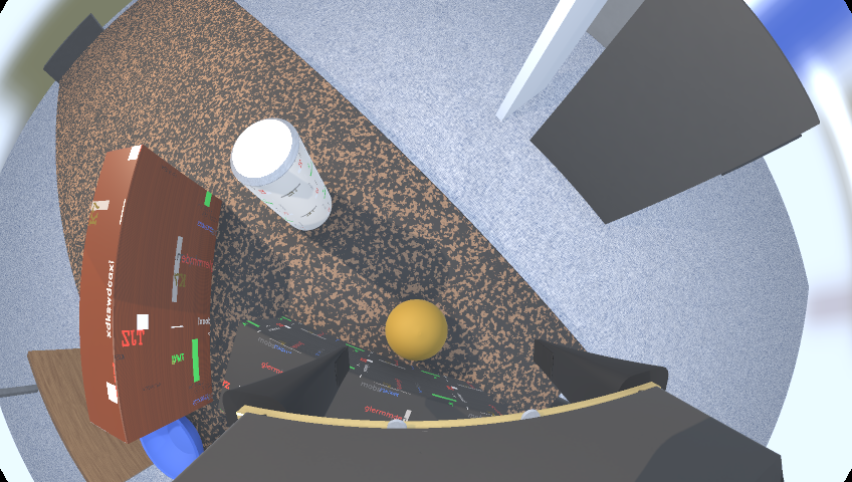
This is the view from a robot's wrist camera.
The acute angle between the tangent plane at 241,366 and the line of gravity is 90 degrees.
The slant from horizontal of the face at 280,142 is 0 degrees.
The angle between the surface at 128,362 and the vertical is 0 degrees.
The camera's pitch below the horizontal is 77 degrees.
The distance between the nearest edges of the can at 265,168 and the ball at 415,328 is 11.3 centimeters.
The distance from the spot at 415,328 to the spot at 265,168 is 16.6 centimeters.
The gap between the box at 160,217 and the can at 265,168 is 8.6 centimeters.
